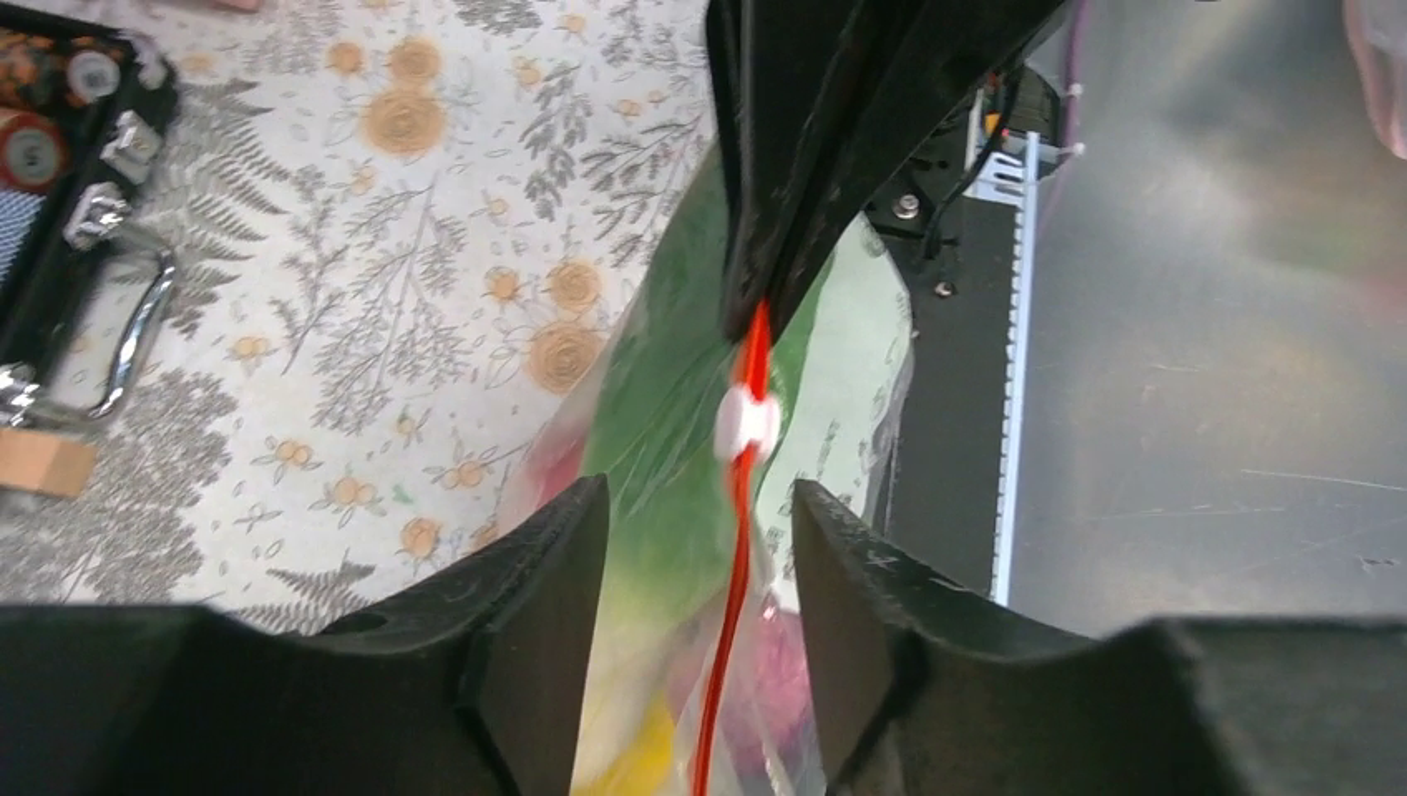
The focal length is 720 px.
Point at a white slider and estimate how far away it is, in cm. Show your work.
Location: (749, 418)
Endpoints: (715, 422), (780, 422)
Size in the image = 780 - 715 = 65 px
True size: about 1.3 cm
Depth = focal length * true size / size in the image = 720 * 1.3 / 65 = 14.4 cm
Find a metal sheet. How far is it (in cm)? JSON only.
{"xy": [1213, 468], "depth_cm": 40.1}
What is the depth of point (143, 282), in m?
0.366
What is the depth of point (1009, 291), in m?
0.416
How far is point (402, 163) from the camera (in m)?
0.400
